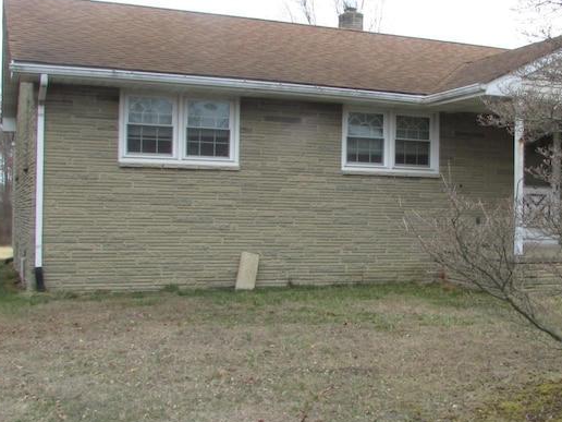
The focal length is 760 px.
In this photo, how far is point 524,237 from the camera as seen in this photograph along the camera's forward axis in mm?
5351

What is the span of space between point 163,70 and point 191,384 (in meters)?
6.14

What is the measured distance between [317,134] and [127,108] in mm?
2945

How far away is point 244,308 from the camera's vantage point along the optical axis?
9.90m

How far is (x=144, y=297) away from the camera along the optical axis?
428 inches

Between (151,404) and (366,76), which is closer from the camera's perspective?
(151,404)

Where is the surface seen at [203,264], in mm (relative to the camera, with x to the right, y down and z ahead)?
(-1162, 810, 11749)

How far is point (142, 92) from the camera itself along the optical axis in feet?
37.7

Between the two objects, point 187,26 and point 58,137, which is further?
point 187,26

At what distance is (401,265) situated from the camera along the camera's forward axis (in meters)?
12.7

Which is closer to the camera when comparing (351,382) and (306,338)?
(351,382)

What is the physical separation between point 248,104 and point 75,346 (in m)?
5.43

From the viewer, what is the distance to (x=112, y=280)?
11312 millimetres

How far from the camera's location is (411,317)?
911cm

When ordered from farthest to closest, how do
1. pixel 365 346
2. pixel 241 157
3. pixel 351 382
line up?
pixel 241 157
pixel 365 346
pixel 351 382

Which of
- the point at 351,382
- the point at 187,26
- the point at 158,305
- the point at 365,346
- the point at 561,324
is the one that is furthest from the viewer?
the point at 187,26

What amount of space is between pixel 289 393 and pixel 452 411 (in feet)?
4.16

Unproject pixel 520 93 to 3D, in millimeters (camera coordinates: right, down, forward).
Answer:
(1962, -969, 6060)

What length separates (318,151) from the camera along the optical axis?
12.3 meters

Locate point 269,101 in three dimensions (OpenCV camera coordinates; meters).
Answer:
(-0.17, -1.72, 12.06)

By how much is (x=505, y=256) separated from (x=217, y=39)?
10170 mm

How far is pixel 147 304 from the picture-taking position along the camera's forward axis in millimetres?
10203

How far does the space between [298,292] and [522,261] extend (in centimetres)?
712
